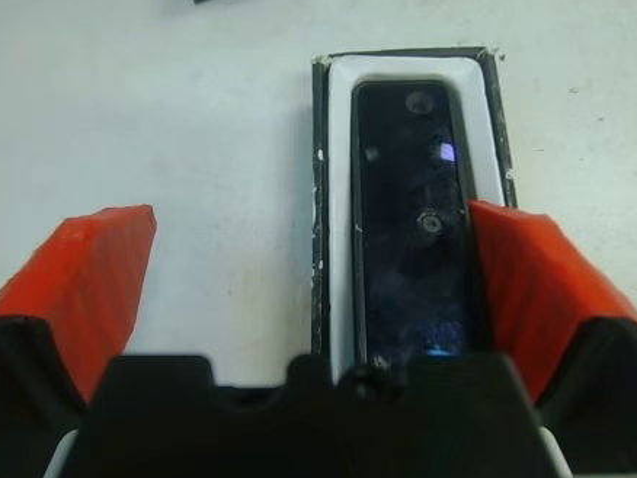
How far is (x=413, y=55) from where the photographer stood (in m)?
0.12

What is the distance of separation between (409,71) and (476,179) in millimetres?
36

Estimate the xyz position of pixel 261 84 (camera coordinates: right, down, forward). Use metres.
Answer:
(-0.020, -0.054, 0.153)

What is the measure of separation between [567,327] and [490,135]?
0.06 m

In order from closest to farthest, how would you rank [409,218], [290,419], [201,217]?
[290,419]
[409,218]
[201,217]

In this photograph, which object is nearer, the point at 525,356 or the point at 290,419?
the point at 290,419

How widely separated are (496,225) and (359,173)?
37 millimetres

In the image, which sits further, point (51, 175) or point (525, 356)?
point (51, 175)

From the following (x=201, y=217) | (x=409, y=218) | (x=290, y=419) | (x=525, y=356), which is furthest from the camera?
(x=201, y=217)

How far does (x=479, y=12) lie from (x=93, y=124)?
0.462ft

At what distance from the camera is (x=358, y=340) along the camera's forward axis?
0.355 feet

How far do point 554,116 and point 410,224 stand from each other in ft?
0.21

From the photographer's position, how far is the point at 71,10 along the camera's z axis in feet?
0.57

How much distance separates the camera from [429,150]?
119 mm

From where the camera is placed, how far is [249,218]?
0.14 m

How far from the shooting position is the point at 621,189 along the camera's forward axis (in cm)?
13.0

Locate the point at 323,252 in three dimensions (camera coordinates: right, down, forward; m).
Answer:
(0.001, 0.003, 0.114)

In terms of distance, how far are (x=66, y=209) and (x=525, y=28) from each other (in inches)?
6.61

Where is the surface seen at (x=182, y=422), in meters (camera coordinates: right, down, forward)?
(-0.017, 0.022, 0.051)

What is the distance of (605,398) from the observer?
0.07 m

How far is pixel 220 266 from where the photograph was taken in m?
0.14

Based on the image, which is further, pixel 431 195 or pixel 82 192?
pixel 82 192

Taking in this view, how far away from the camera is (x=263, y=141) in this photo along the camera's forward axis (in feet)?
0.48
